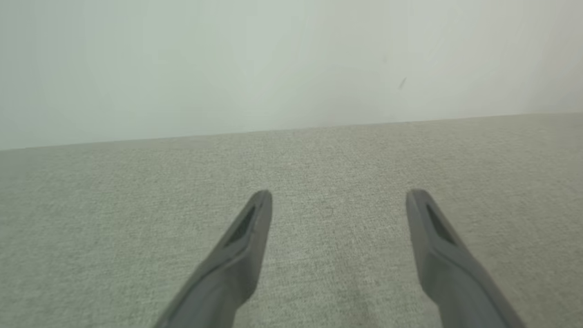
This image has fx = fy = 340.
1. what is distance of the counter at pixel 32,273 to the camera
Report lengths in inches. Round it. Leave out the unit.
7
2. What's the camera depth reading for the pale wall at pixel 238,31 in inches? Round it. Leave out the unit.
18
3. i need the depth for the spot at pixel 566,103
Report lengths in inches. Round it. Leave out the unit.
23
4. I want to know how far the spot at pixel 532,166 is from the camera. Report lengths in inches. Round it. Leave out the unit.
10
